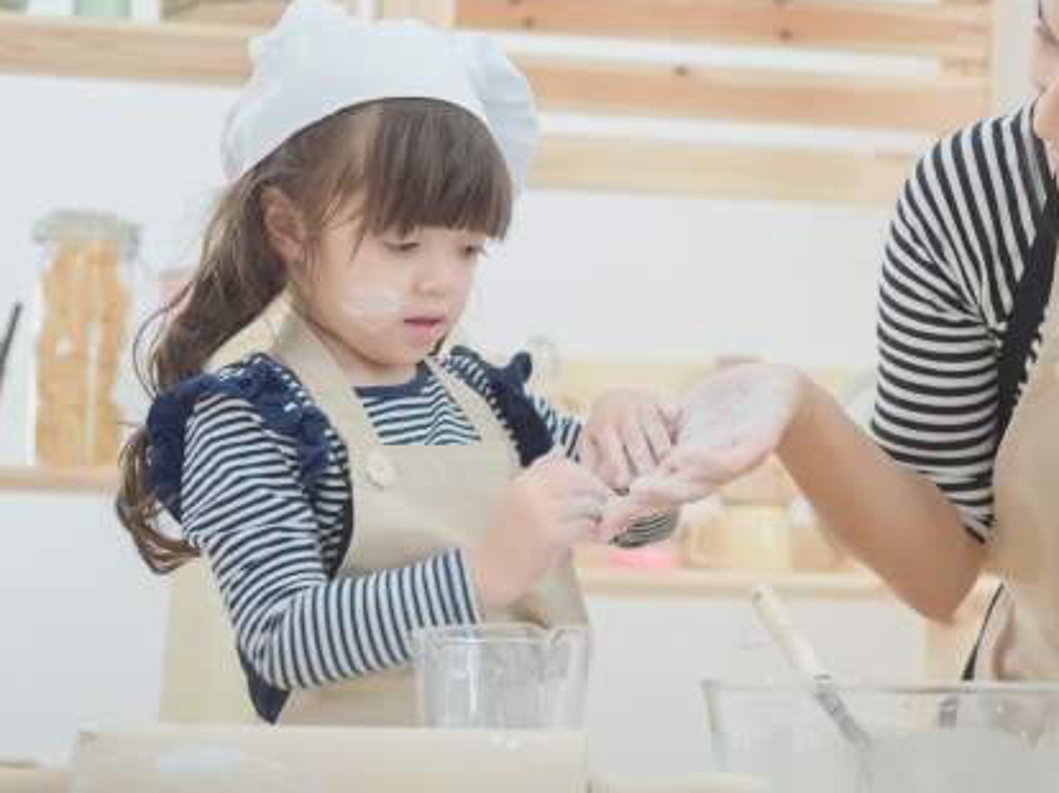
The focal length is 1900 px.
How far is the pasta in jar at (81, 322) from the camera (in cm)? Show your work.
Edges: (85, 211), (85, 465)
Physical span ≈ 26.7 cm
Span in pixels = 465 − 211 = 254 px
Distance = focal length × physical span ÷ span in pixels = 1900 × 26.7 ÷ 254 = 199.7 cm
